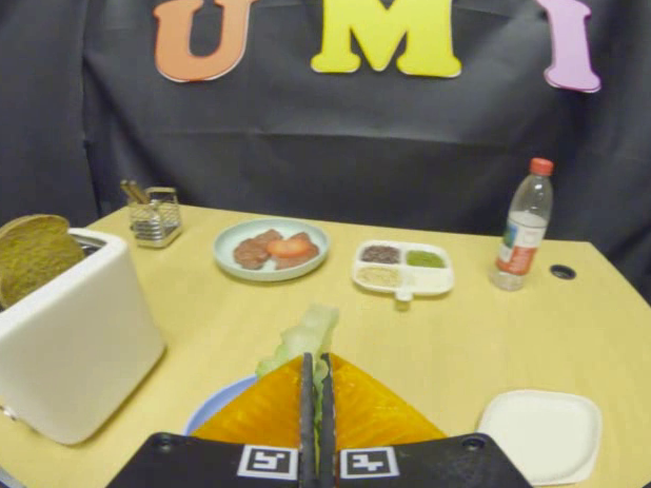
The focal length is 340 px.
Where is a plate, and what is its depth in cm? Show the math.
Pixel: (250, 229)
Opposite edges: (213, 249), (328, 249)
Size in pixels = 328 - 213 = 115 px
Real size ~ 20.7 cm
Distance = focal length * real size / size in pixels = 340 * 20.7 / 115 = 61.2 cm
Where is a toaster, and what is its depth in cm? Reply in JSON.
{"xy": [95, 324], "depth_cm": 22.8}
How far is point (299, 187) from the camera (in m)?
0.854
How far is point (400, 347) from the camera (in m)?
0.377
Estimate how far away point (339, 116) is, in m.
0.789
